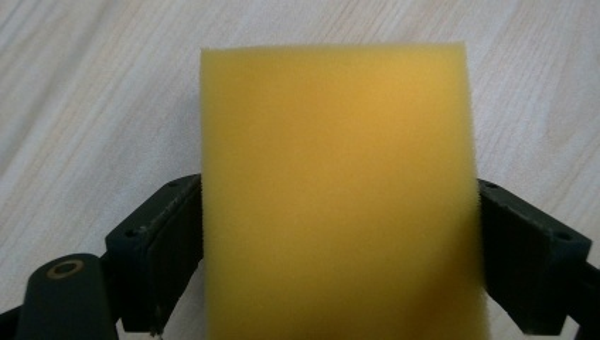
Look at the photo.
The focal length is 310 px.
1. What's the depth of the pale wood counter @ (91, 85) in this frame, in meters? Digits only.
0.105
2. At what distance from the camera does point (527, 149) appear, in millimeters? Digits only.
111
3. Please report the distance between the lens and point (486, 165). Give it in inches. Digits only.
4.3
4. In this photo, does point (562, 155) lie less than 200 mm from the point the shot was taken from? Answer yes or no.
yes
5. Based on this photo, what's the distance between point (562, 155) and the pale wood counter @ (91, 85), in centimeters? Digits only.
17.0
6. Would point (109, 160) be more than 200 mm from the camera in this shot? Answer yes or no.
no
